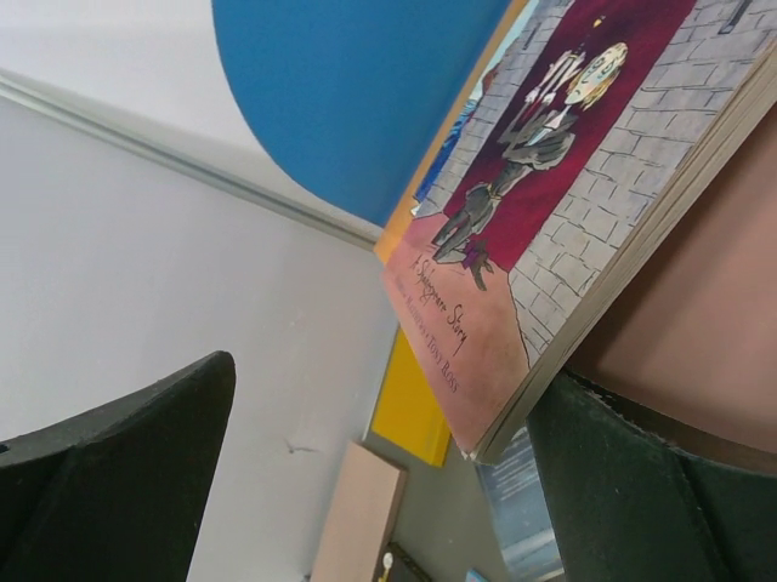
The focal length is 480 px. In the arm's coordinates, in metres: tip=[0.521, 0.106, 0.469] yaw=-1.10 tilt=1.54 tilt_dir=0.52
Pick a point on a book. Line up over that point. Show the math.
Book: at (514, 296)
Spot straight below the gripper: (429, 378)
Offset right in the image ≈ 0.042 m
Offset up in the image ≈ 0.008 m
Image right, in the arm's axes = (cos(yaw), sin(yaw)) = (cos(-1.10), sin(-1.10)) = (0.454, -0.891)
Image up, in the arm's axes = (-sin(yaw), cos(yaw)) = (0.891, 0.454)
Move = offset right * image right + offset up * image up = 0.042 * (0.454, -0.891) + 0.008 * (0.891, 0.454) = (0.026, -0.034) m
Target = tip + move = (0.521, 0.106) + (0.026, -0.034) = (0.547, 0.072) m
Distance to move = sqrt(0.026^2 + (-0.034)^2) = 0.043 m
Already lined up (within 0.02 m)? 0.043 >= 0.02, so no
